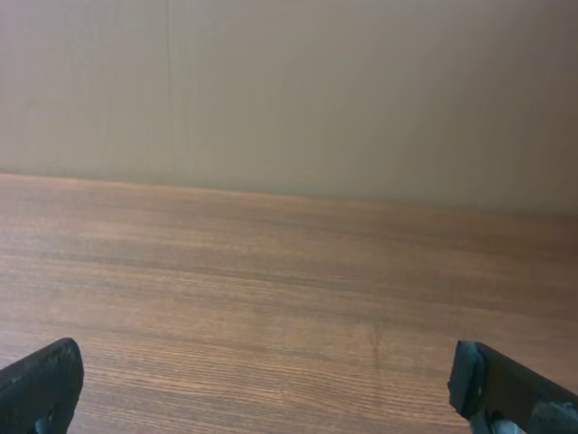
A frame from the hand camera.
Which object lies further away from the lens, the spot at column 72, row 405 or the spot at column 376, row 309?
Answer:
the spot at column 376, row 309
Is the camera more than 9.9 in away from the spot at column 282, row 338?
Answer:
yes
How far away from the viewer does the spot at column 314, row 315 sit?
Answer:
14.8 in
What's the depth to the spot at column 572, row 370?
Answer:
13.2 in
the depth at the spot at column 547, row 383?
Answer:
2.9 in
Quick one: depth of the spot at column 442, row 128?
Answer:
22.6 in
